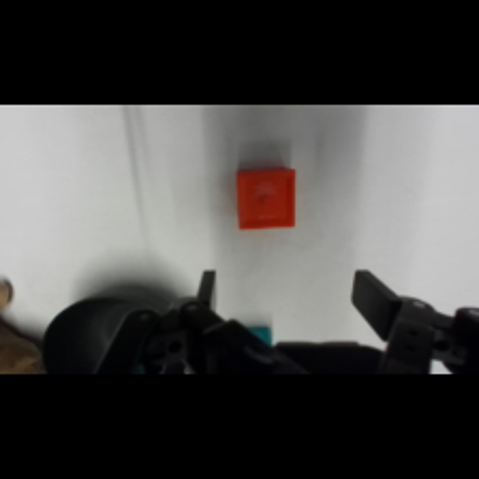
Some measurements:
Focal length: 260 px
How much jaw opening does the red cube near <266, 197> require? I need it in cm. 5.3cm
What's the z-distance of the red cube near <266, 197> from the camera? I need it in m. 0.249m
